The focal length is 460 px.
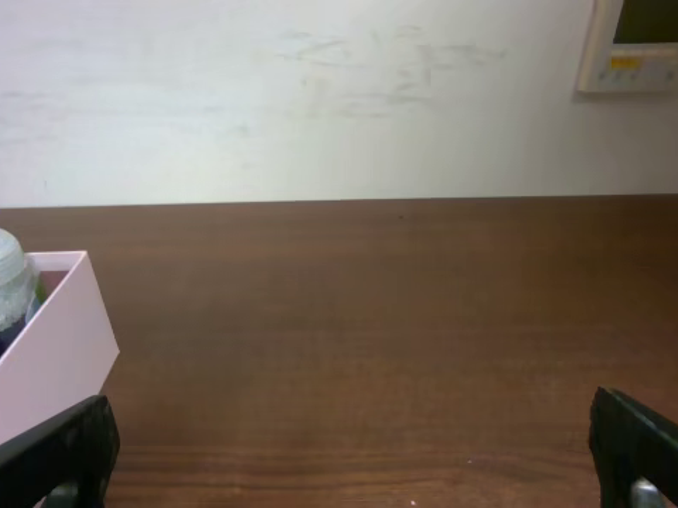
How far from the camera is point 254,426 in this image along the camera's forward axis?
30.2cm

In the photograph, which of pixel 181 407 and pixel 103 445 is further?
pixel 181 407

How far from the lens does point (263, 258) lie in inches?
19.40

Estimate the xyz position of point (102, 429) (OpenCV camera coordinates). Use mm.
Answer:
(-47, 35, 89)

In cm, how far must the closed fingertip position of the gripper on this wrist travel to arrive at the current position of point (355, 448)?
21.2

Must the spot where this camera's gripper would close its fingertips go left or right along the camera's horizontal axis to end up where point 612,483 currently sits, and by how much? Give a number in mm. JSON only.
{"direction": "right", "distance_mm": 52}

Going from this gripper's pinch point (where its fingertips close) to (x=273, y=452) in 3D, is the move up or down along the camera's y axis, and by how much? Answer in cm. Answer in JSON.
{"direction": "down", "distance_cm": 8.9}

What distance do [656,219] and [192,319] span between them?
56.7 cm

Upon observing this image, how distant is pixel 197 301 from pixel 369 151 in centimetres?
30.4

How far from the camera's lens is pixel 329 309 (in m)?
0.414

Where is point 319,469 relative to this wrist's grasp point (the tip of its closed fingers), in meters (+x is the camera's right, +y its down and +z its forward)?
(-0.011, 0.095, 0.180)

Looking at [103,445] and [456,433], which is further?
[456,433]

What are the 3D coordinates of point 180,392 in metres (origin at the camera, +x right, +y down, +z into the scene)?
(-0.114, 0.099, 0.327)

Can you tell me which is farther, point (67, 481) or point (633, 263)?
point (633, 263)

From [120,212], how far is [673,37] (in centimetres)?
71.2

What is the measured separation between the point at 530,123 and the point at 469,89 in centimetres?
9.5

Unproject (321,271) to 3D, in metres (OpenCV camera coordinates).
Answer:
(-0.018, 0.018, 0.469)

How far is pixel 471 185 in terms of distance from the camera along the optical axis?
63.2 cm

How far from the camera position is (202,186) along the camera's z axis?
2.011 feet

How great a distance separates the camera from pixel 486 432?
0.297 m

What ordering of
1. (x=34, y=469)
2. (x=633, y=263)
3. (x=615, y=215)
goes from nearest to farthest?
(x=34, y=469) → (x=633, y=263) → (x=615, y=215)

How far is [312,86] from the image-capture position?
0.558 m

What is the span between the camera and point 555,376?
1.120 feet

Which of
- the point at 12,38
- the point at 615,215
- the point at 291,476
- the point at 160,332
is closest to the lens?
the point at 291,476

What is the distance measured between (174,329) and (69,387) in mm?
106

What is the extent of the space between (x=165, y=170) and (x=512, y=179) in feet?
1.529

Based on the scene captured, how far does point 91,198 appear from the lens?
0.613 m
